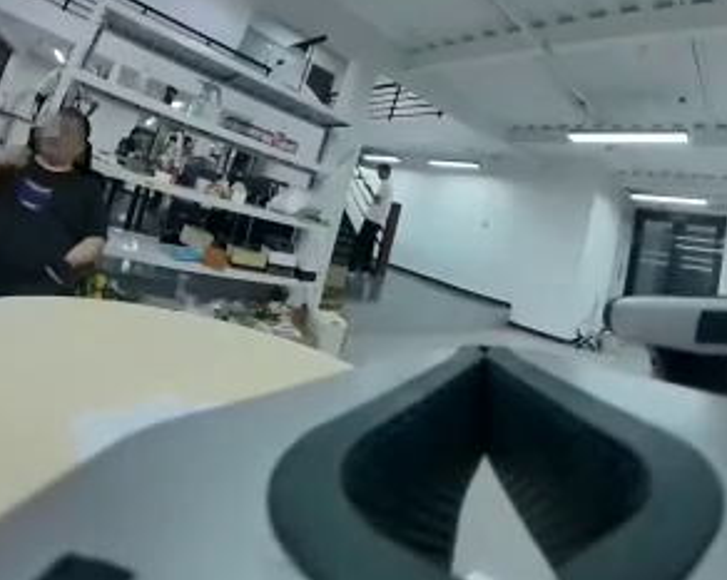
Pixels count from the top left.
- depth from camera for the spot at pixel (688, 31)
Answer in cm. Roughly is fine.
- 122cm or so.
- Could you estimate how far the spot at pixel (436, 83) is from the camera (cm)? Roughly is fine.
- 350cm or so.
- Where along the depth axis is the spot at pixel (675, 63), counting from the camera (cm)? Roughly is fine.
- 174cm or so.
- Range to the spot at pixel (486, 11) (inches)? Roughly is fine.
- 81in or so.
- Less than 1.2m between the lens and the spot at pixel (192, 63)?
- no
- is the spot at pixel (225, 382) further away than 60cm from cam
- yes
